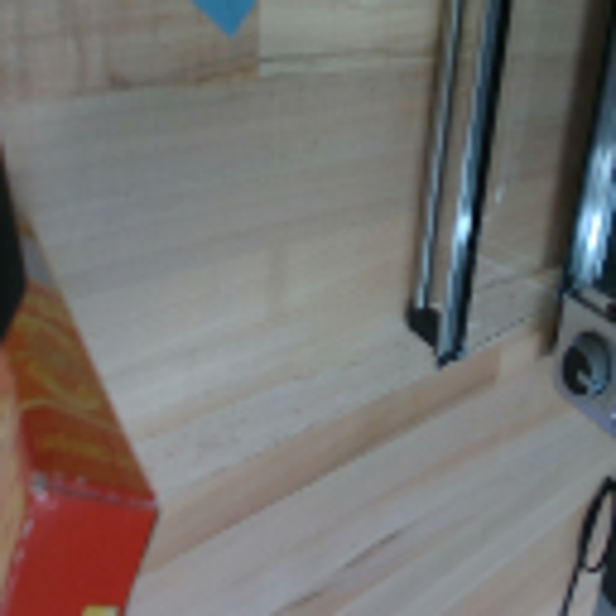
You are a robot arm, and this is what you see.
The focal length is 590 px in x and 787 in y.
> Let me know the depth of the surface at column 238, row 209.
Approximately 34.7 centimeters.
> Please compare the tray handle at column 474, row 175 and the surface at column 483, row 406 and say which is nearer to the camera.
The tray handle at column 474, row 175.
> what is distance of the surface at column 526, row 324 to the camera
Approximately 56.2 centimeters.
